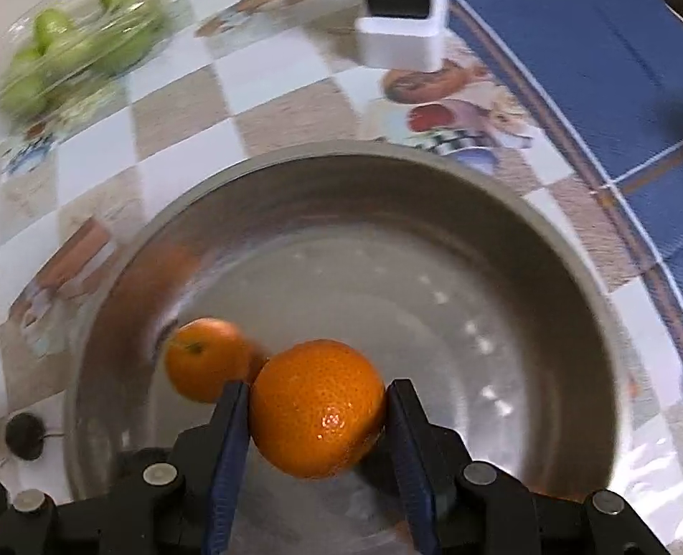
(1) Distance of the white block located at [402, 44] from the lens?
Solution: Depth: 22.3 cm.
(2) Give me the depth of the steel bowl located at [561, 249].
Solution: It's 15.6 cm away.
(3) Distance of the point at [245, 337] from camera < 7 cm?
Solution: No.
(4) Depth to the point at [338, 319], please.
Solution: Around 19.4 cm.
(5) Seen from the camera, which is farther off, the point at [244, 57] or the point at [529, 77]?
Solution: That would be the point at [244, 57].
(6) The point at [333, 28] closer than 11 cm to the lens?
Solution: No.
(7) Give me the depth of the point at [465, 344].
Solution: Somewhere near 18.2 cm.
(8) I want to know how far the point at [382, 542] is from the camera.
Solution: 15.9 cm or so.
